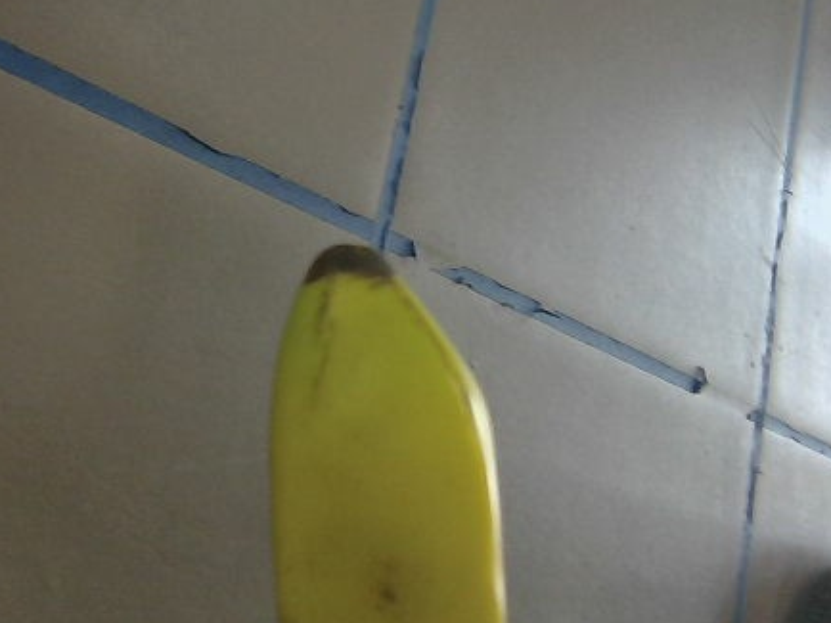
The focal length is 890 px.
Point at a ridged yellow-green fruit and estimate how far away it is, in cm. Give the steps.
Position in the image: (383, 468)
Edges: (272, 475), (492, 464)
Size in pixels = √((492 - 272)² + (475 - 464)²) = 220 px
Actual size ≈ 2.9 cm
Depth = focal length × actual size / size in pixels = 890 × 2.9 / 220 = 11.7 cm
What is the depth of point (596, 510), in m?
0.52
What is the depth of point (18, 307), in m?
0.31
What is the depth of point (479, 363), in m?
0.46
